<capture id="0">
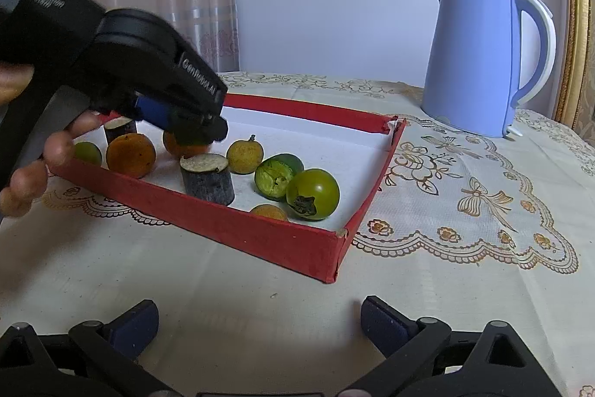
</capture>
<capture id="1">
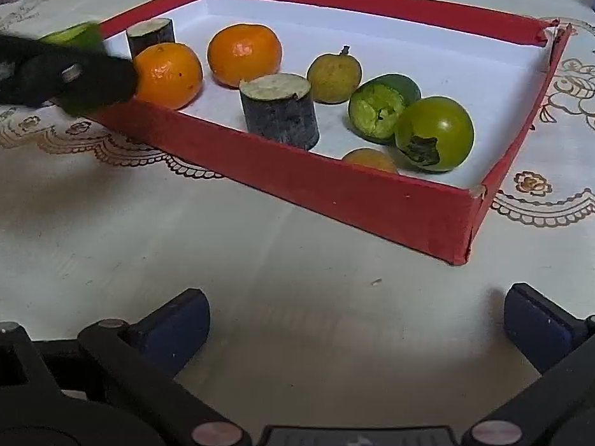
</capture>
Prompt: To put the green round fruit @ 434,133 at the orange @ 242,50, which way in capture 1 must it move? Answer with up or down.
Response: up

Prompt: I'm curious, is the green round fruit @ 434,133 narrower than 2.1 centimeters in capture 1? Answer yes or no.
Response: no

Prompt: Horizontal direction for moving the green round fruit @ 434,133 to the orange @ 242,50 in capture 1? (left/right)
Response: left

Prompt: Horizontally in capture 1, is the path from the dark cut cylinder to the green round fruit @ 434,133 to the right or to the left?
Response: right

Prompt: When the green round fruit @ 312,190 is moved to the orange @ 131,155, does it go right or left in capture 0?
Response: left

